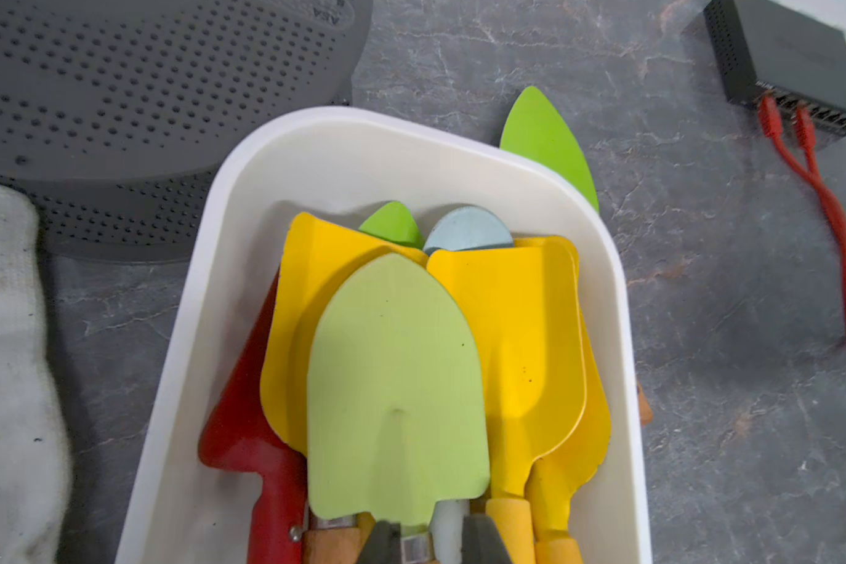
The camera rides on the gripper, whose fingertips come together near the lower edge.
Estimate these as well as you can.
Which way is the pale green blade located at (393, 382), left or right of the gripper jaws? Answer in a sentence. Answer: Compared with the jaws, the pale green blade located at (393, 382) is off to the left.
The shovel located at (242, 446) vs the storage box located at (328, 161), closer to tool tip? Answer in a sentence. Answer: Comparing distances from the fingertips to the shovel located at (242, 446) and to the storage box, the shorter one belongs to the shovel.
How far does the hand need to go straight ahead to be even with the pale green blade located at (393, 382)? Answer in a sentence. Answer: Along where the gripper points, the separation between its tips and the pale green blade located at (393, 382) is 5.0 cm.
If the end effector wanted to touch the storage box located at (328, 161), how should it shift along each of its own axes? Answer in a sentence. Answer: Measured from the fingertips in the gripper's own frame, the storage box located at (328, 161) lies 3.7 cm left, 6.5 cm up and 10.1 cm forward.
